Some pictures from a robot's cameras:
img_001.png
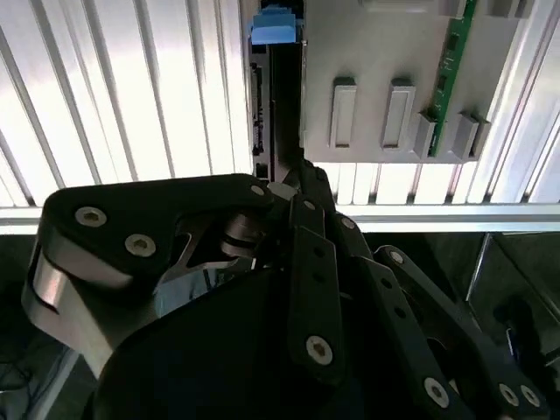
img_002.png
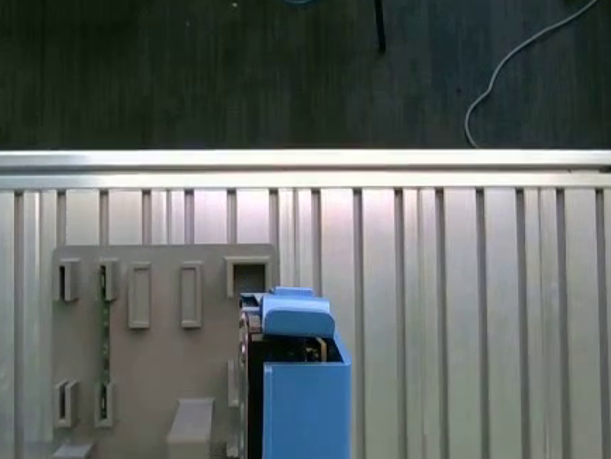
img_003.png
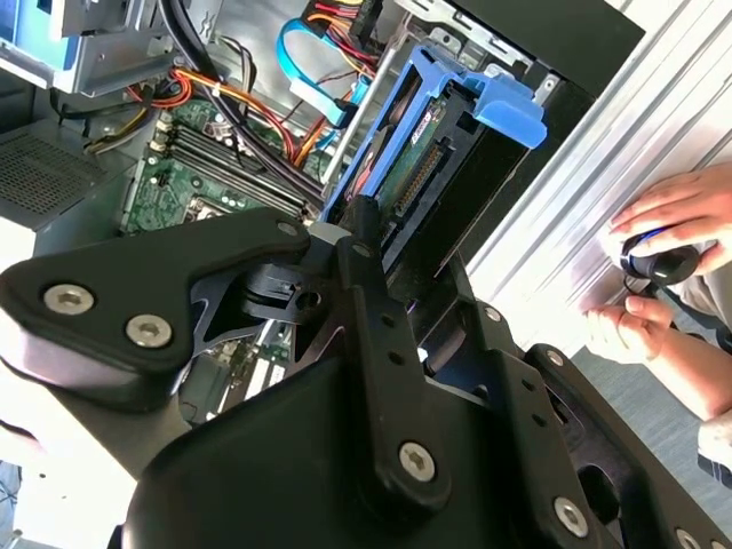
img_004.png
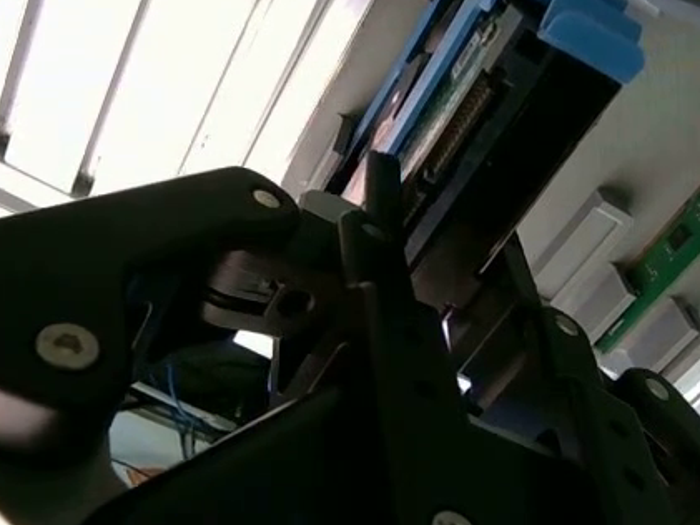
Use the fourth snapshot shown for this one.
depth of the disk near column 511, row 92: 0.121 metres
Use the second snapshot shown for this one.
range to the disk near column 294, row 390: 0.119 metres
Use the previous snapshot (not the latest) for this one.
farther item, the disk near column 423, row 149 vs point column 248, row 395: point column 248, row 395
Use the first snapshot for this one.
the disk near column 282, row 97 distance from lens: 0.146 metres
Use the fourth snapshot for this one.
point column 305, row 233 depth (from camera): 0.117 metres
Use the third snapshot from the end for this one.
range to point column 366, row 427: 0.525 metres
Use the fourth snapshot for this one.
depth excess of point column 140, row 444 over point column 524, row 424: 1.234 metres
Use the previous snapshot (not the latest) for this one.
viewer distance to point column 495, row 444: 0.083 metres
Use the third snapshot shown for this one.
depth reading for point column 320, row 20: 0.240 metres
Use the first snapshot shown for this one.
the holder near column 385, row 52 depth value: 0.271 metres
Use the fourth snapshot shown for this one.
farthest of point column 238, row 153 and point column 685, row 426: point column 238, row 153
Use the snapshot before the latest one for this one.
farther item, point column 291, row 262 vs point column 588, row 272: point column 588, row 272
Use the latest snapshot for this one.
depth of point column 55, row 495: 0.068 metres
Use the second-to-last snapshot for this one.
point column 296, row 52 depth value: 0.383 metres
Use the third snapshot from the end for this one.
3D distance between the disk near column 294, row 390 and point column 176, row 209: 0.415 metres
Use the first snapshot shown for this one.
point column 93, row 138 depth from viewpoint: 0.323 metres
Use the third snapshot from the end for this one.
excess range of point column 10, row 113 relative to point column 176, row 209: 0.761 metres
